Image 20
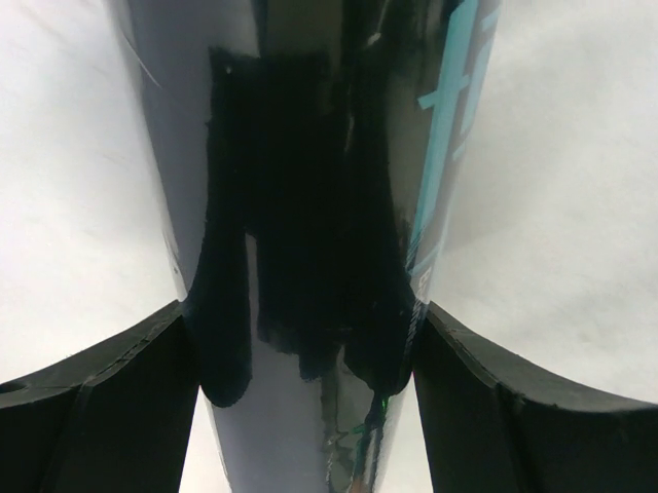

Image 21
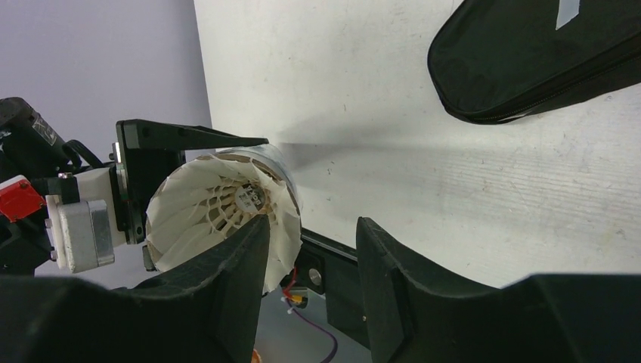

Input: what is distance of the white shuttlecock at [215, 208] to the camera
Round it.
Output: 16 centimetres
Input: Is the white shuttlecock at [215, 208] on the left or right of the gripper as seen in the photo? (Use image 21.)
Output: left
